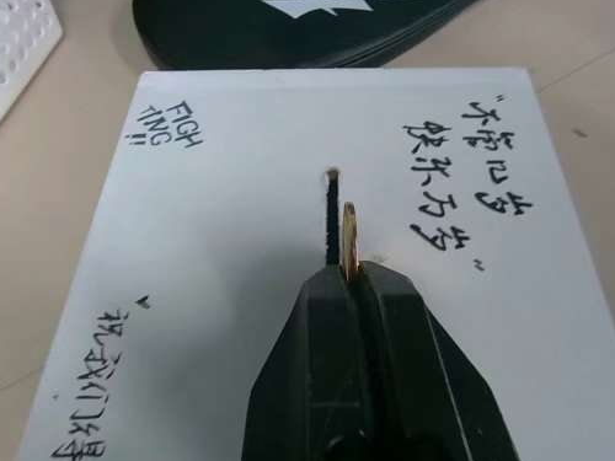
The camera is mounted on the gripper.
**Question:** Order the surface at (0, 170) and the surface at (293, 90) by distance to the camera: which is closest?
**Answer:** surface at (293, 90)

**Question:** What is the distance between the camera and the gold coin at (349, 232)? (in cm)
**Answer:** 11.1

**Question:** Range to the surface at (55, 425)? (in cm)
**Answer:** 9.5

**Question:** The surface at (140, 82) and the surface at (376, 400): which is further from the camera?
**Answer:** surface at (140, 82)

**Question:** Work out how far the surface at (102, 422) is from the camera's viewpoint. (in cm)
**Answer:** 9.4

